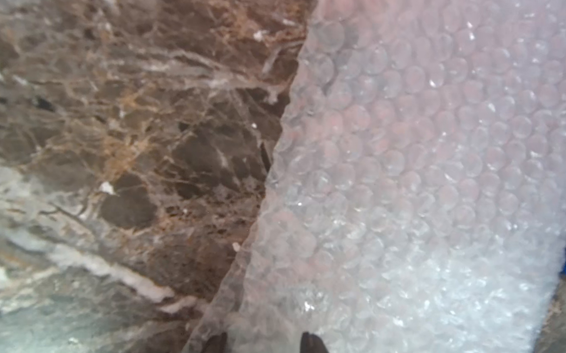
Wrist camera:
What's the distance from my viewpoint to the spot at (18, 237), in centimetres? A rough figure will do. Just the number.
8

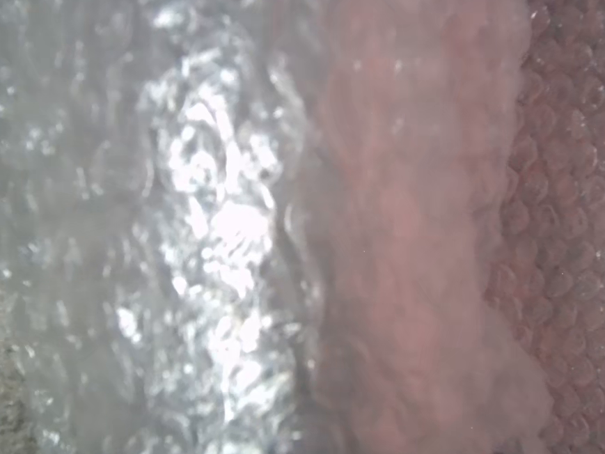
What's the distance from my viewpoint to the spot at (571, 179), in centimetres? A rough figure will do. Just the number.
14

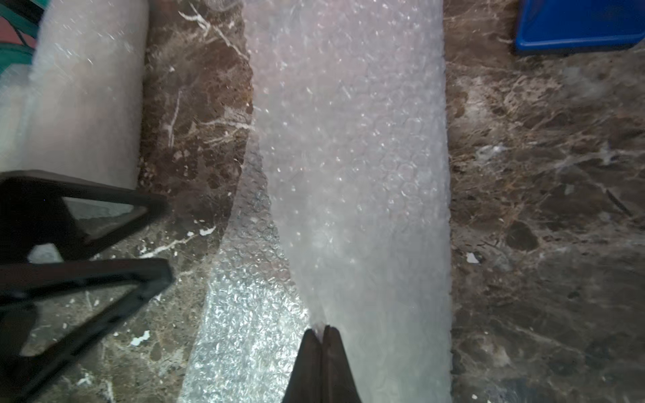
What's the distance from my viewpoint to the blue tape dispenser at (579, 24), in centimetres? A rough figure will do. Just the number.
13

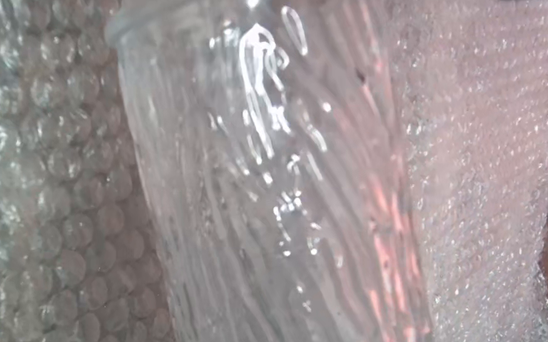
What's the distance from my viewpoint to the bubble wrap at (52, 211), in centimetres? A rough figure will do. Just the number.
11

